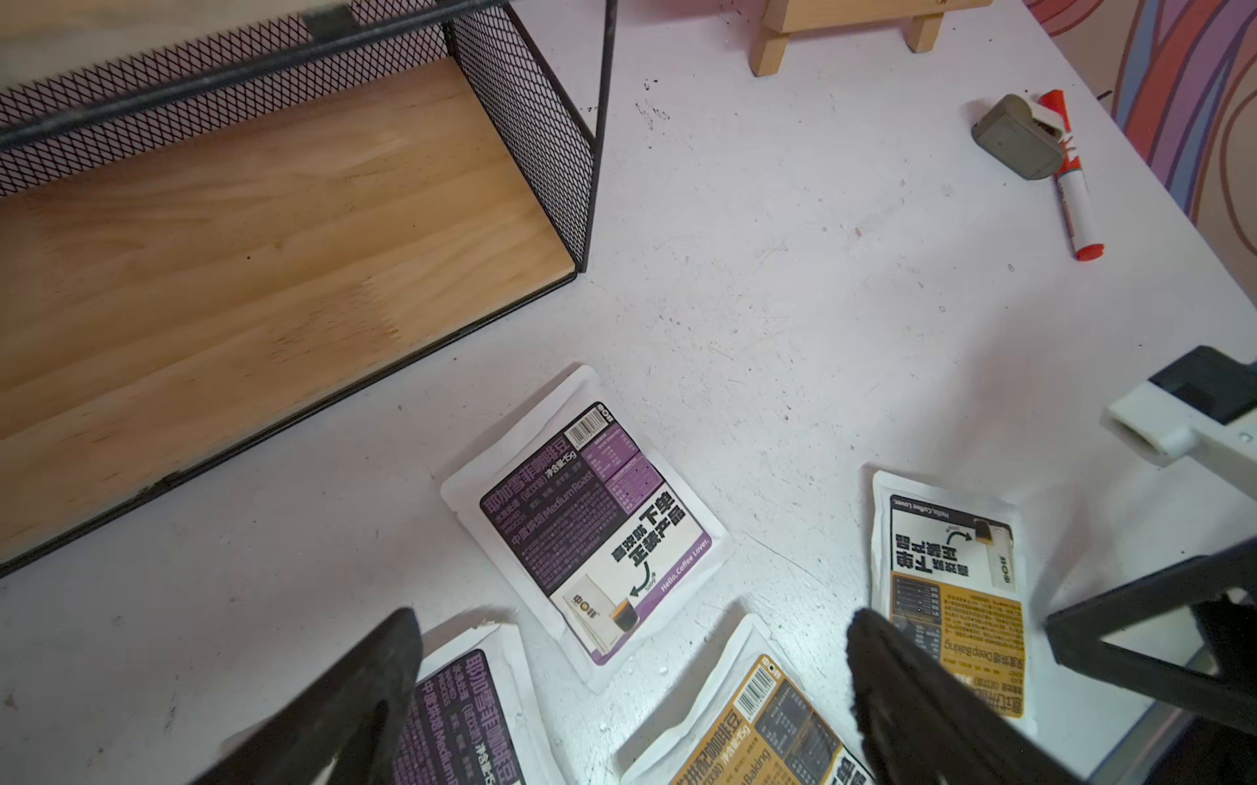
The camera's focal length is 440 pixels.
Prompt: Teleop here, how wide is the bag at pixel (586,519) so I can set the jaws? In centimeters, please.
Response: 12.0 centimeters

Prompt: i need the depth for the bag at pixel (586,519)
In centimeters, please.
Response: 22.0 centimeters

